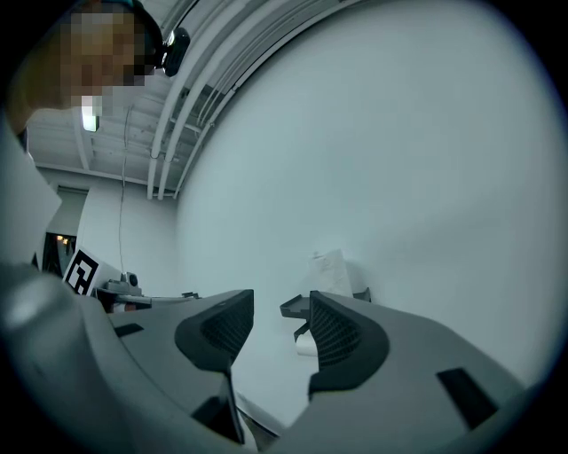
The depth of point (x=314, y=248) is 34 centimeters.
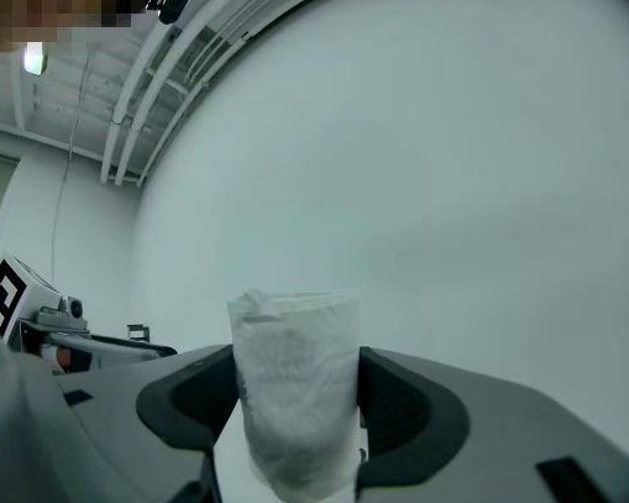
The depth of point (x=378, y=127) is 28 centimeters.
